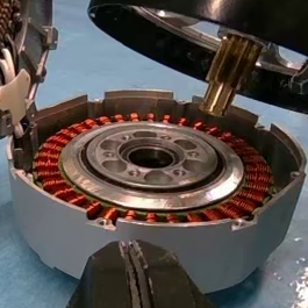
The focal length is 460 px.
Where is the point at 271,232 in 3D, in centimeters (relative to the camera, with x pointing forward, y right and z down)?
(13.5, 3.3, 2.3)

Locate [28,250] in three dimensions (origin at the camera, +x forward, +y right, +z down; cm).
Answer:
(15.0, -4.3, 3.3)

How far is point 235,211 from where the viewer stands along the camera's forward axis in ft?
0.445

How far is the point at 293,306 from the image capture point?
5.79 inches

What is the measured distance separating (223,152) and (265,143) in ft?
0.059

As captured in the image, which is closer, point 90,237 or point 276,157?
point 90,237

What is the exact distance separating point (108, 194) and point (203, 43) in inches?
3.02

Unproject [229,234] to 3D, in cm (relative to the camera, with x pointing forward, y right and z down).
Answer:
(12.1, 1.9, 2.1)

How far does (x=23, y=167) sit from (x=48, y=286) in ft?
0.136

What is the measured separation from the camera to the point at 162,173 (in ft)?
0.482

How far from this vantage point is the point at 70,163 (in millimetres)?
148

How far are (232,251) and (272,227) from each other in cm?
1.6

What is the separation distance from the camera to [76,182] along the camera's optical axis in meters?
0.138

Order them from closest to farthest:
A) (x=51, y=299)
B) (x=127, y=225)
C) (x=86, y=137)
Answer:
(x=127, y=225) < (x=51, y=299) < (x=86, y=137)

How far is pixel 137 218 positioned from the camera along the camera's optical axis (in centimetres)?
12.8

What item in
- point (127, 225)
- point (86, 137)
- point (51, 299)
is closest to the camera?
point (127, 225)

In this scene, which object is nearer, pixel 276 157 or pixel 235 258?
pixel 235 258

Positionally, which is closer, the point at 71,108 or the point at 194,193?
the point at 194,193

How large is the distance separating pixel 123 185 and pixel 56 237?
0.028 metres

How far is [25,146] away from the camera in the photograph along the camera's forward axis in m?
0.153

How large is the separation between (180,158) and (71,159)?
3.7 centimetres

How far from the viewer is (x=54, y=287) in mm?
137

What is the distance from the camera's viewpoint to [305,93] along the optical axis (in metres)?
0.152
